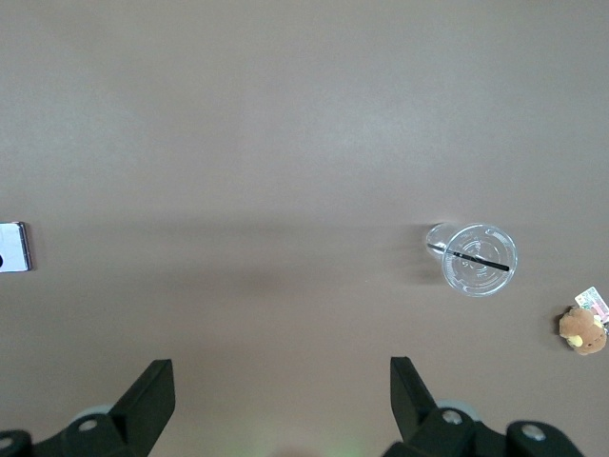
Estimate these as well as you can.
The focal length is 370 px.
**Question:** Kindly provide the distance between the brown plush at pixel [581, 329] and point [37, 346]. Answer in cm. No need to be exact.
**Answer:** It's about 95 cm.

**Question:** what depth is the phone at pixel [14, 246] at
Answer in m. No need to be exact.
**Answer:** Looks like 0.62 m.

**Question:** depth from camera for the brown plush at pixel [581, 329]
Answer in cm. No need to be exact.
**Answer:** Maybe 60 cm.

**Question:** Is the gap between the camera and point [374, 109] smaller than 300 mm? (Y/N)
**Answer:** N

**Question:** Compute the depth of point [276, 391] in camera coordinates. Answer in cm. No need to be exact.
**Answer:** Roughly 67 cm from the viewpoint.

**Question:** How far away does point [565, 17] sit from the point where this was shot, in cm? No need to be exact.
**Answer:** Roughly 56 cm.

